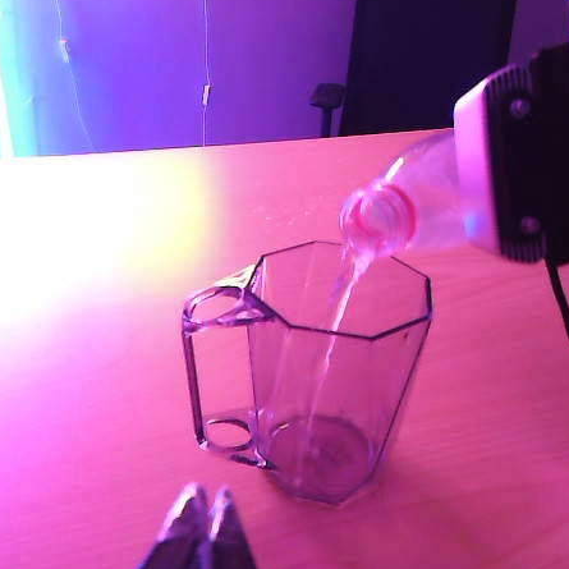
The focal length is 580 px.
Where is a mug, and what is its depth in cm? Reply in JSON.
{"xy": [334, 344], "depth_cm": 21.6}
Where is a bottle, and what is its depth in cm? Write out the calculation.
Position in the image: (411, 207)
Opposite edges: (342, 208), (459, 186)
Size in pixels = √((459 - 342)² + (208 - 186)²) = 119 px
Actual size ≈ 5.1 cm
Depth = focal length × actual size / size in pixels = 580 × 5.1 / 119 = 24.9 cm
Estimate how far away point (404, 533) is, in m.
0.260
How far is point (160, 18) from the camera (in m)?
1.714
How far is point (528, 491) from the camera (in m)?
0.284
